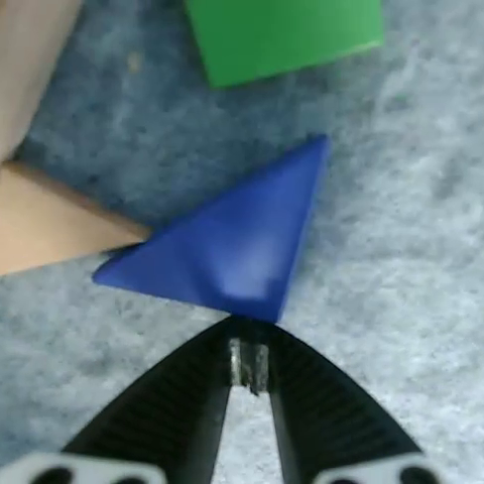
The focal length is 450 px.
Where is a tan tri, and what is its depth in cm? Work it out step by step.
Position in the image: (38, 236)
Endpoints: (35, 170), (56, 261)
Size in the image = sqrt((56 - 35)**2 + (261 - 170)**2) = 93 px
Real size ~ 2.2 cm
Distance = focal length * real size / size in the image = 450 * 2.2 / 93 = 10.6 cm
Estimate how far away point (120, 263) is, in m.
0.11
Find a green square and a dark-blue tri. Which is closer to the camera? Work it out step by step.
Green square: at (284, 35), depth ~ 8.6 cm
Dark-blue tri: at (235, 247), depth ~ 10.7 cm
Comparison: 8.6 < 10.7
Closer: green square
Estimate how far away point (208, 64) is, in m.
0.09
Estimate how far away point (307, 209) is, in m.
0.10
